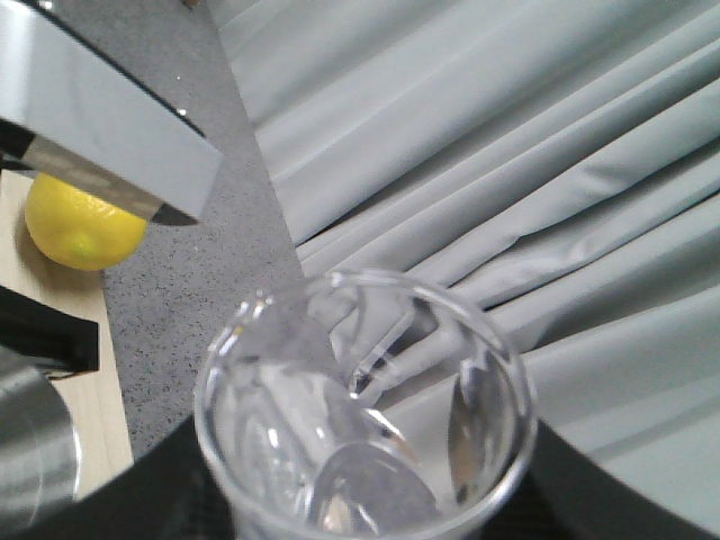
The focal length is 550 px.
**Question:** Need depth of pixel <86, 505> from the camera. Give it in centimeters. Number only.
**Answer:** 6.8

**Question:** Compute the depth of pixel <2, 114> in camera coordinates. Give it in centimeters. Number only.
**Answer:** 10.0

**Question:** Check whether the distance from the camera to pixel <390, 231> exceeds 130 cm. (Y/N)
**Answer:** N.

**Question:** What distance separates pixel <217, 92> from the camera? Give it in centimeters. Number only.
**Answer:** 71.5

